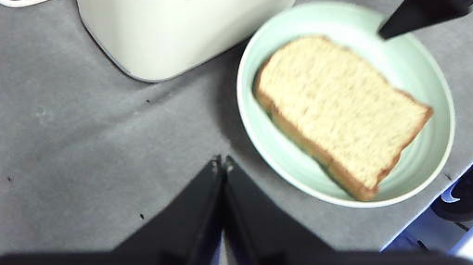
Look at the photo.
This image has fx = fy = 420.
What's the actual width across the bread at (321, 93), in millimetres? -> Probably around 153 millimetres.
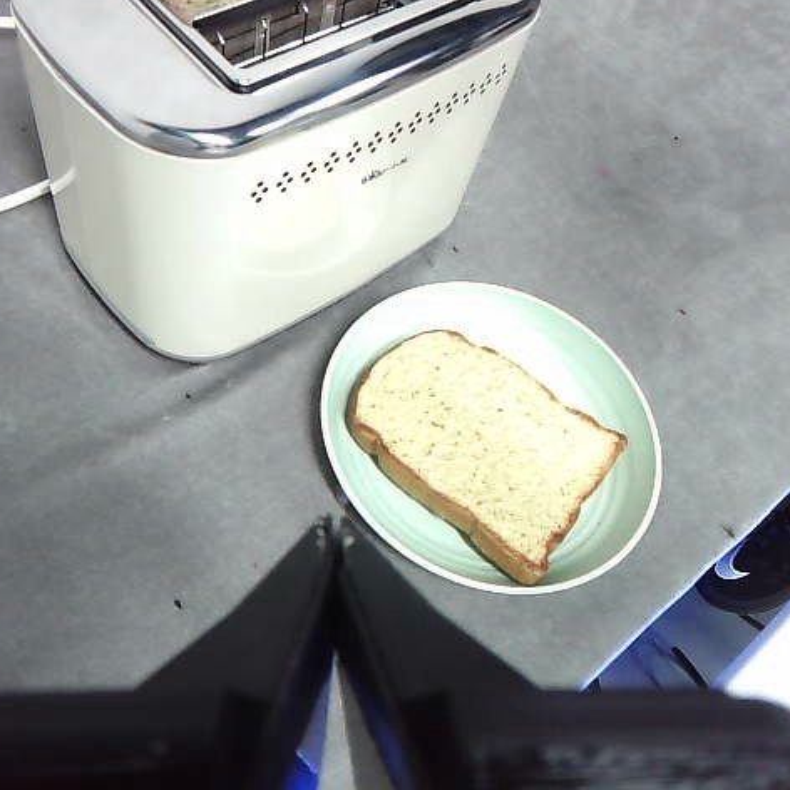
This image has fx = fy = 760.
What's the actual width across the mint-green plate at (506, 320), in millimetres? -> Probably around 198 millimetres.
